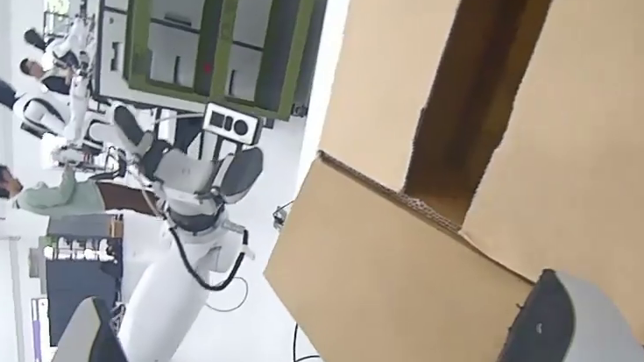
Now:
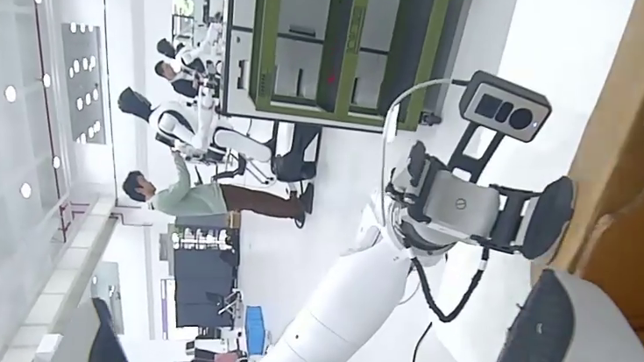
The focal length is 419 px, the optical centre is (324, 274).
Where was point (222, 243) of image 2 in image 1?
[103, 253]
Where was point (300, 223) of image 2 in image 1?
hidden
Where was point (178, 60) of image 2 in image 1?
[49, 53]
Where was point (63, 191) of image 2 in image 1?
out of view
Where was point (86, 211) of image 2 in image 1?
out of view
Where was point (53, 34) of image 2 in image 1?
out of view
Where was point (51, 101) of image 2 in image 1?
out of view
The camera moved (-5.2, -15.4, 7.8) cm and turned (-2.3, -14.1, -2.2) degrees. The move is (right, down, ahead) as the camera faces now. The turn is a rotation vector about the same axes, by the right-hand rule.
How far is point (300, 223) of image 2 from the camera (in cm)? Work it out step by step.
Same point in image 1: hidden, so can't triangulate
Depth ≈ 361.4 cm
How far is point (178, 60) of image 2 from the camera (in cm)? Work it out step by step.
Same point in image 1: (49, 53)
Lens distortion: too large to triangulate
Depth ≈ 420.2 cm
